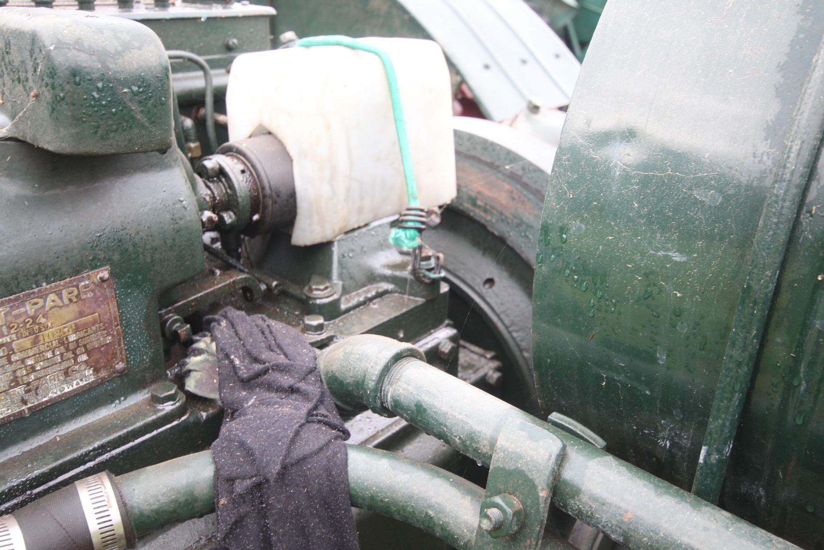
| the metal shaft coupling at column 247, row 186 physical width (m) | 0.10 |
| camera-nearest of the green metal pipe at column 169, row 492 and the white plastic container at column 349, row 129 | green metal pipe |
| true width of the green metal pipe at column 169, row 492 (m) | 0.05 |
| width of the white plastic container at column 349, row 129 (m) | 0.24 |
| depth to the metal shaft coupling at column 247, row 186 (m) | 1.05 |
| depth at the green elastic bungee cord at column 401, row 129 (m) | 1.11 |
